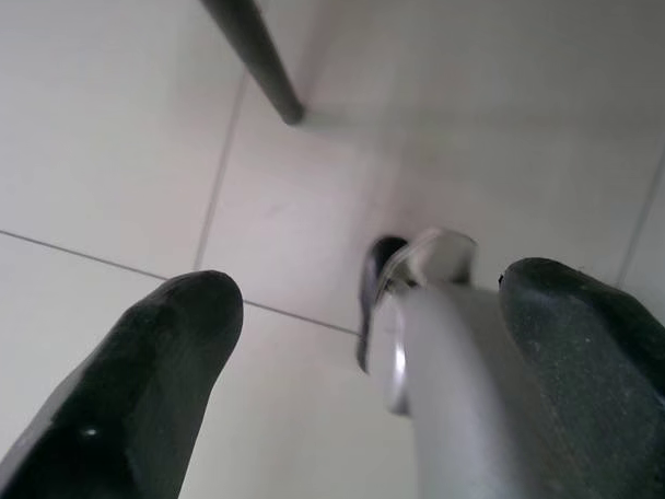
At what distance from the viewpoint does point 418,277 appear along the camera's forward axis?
28.0 cm

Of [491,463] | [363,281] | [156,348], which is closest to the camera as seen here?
[156,348]

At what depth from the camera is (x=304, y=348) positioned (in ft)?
2.037

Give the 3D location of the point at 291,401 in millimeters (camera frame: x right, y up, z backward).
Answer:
(-57, -212, -622)

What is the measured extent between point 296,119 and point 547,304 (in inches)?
21.10

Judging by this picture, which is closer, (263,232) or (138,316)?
(138,316)

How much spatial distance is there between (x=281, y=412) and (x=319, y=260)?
8.59 inches

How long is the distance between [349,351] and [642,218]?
46.0 centimetres

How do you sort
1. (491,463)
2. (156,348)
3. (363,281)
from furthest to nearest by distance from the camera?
(363,281) → (491,463) → (156,348)

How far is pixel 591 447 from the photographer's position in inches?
2.88

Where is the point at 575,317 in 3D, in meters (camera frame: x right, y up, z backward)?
(0.041, -0.012, -0.075)

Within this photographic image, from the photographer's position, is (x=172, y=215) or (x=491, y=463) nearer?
(x=491, y=463)

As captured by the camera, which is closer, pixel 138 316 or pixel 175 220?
pixel 138 316

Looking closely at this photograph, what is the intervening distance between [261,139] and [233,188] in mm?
76

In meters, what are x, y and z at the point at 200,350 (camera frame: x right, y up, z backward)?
(-0.024, -0.019, -0.082)

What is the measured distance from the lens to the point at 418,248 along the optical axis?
0.290m

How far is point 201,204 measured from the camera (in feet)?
1.964

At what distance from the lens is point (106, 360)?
0.063m

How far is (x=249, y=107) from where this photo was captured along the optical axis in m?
0.592

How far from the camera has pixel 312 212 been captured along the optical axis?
1.998 ft

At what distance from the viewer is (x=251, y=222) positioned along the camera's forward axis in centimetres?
60.5

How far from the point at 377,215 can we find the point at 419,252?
0.332m

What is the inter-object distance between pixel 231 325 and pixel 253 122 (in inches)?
21.04
